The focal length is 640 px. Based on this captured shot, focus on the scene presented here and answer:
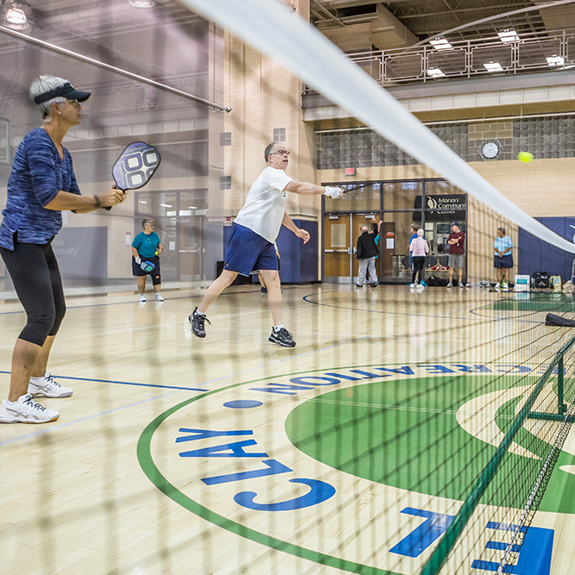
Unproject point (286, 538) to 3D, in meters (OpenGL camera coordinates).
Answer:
(0.00, -0.63, -1.62)

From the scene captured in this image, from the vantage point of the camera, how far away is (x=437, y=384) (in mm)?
3588

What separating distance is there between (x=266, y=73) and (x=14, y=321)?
4.21m

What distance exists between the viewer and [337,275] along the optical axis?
59.4 feet

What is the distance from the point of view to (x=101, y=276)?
1302 centimetres

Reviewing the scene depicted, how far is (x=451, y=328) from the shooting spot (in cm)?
637

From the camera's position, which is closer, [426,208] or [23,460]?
[23,460]

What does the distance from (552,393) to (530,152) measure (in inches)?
530

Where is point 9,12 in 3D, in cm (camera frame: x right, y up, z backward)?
(-449, 446, -1041)

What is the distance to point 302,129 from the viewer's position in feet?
54.9

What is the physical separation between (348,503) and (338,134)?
1664cm

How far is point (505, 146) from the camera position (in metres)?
15.9

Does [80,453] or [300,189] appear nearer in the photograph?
[80,453]

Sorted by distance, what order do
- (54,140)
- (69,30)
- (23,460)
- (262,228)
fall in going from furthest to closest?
(69,30) → (262,228) → (54,140) → (23,460)

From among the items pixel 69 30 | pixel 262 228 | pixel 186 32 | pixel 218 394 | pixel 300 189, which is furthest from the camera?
pixel 186 32

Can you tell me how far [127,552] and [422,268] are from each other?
14.1 metres

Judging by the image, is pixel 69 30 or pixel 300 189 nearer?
pixel 300 189

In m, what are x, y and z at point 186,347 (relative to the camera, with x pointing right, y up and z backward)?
(-0.79, -0.47, -5.02)

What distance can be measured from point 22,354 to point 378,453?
154 cm

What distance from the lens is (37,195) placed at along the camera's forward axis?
2.64 meters

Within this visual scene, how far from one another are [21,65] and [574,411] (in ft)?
35.0

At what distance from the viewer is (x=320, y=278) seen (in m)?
18.3

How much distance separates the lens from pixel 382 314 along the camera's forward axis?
8055 mm
